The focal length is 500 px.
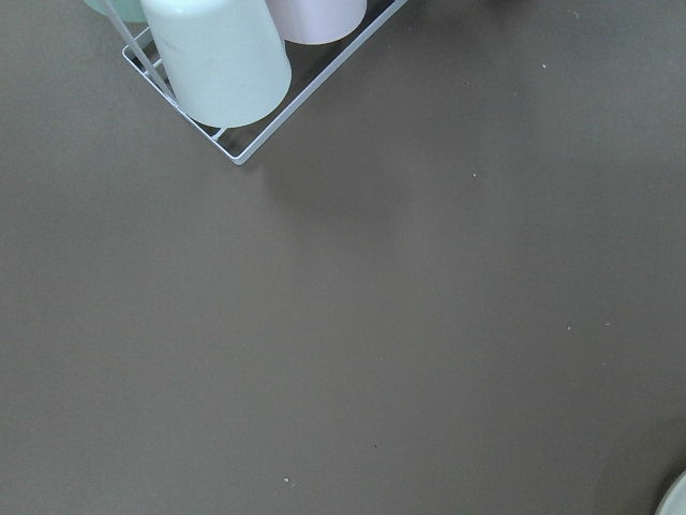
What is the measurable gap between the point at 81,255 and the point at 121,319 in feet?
0.193

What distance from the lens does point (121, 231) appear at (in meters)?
0.387

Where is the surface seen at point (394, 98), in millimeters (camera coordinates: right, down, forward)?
(42, -131, 402)

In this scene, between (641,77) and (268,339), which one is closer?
(268,339)

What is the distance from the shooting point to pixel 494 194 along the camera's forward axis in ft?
1.286

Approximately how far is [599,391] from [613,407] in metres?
0.015

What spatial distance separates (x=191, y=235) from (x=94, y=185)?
0.287ft

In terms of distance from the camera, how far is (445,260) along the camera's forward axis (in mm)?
385

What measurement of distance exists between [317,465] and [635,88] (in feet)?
1.274

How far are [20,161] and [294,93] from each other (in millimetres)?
223

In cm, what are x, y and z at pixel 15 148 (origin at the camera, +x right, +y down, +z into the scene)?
(-26.1, -8.9, 39.6)

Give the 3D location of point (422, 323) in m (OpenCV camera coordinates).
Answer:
(0.060, 0.048, 0.378)

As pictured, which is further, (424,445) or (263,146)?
(263,146)

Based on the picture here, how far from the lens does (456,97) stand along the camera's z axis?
0.403 m

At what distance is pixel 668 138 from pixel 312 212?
0.291m

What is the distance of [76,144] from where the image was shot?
39.6 centimetres

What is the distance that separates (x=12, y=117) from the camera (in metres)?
0.399

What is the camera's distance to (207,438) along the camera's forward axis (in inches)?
14.41

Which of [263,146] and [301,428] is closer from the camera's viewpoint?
[301,428]

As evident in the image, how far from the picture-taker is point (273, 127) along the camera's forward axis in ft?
1.289

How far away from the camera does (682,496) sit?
1.125 ft
